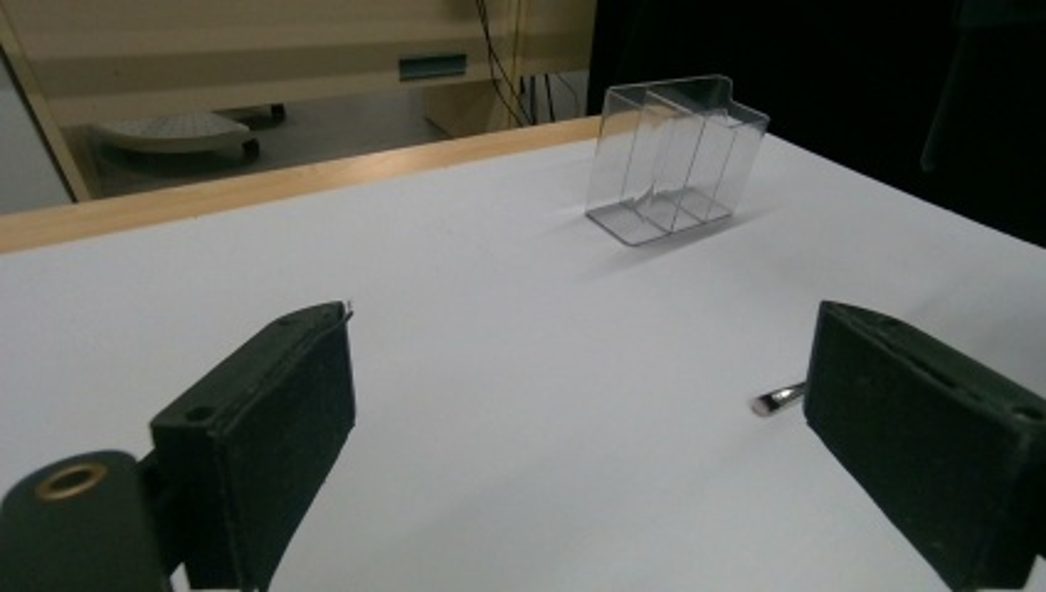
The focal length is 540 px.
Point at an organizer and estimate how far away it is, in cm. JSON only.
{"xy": [672, 159], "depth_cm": 36.7}
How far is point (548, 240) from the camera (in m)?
0.399
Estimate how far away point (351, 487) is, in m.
0.227
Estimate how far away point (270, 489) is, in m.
0.068
